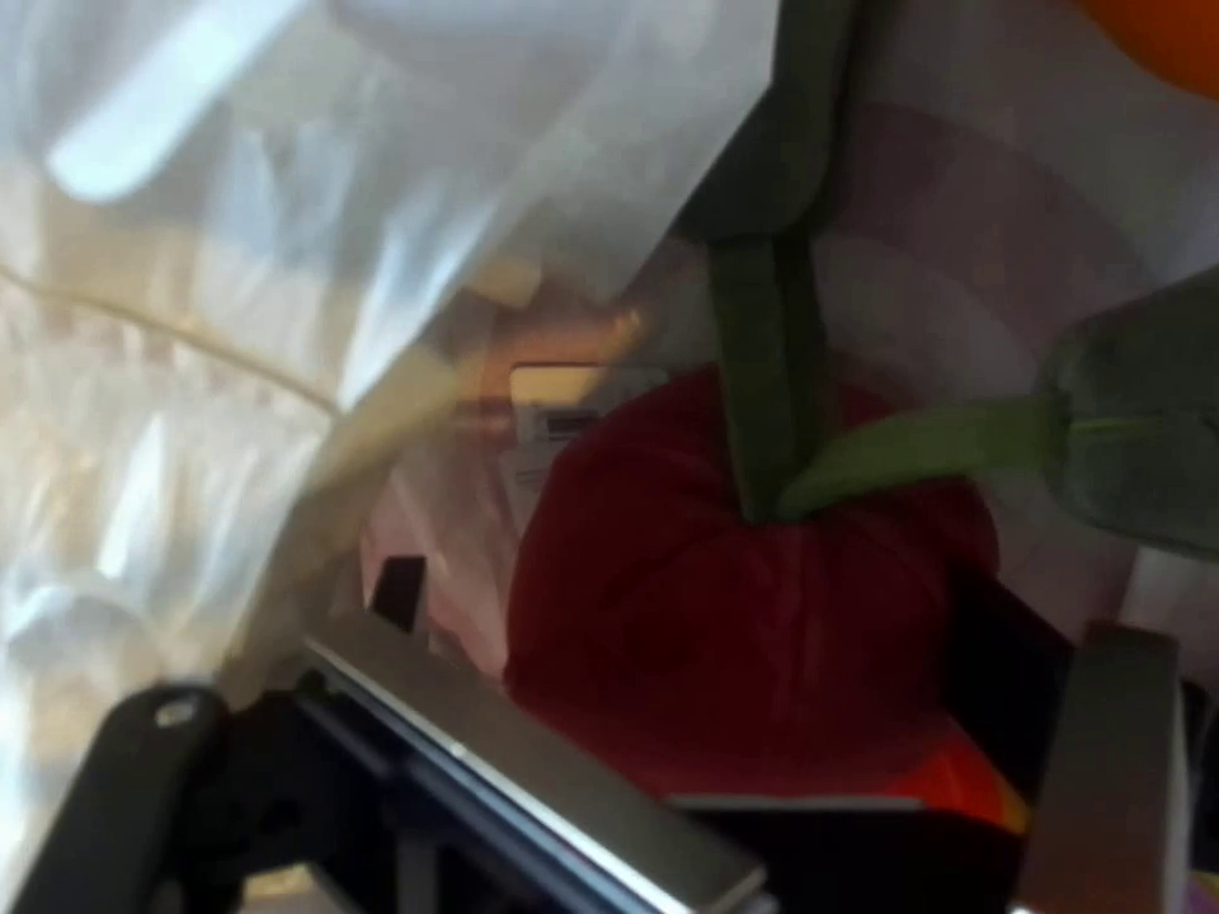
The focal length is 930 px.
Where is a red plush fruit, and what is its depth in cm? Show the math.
Location: (752, 596)
Edges: (534, 515), (940, 696)
Size in the image = sqrt((940 - 534)^2 + (696 - 515)^2) = 445 px
Actual size: about 7.2 cm
Depth = focal length * actual size / size in the image = 930 * 7.2 / 445 = 15.0 cm
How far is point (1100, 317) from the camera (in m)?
0.14
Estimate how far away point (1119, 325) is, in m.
0.13
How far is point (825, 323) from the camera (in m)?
0.17
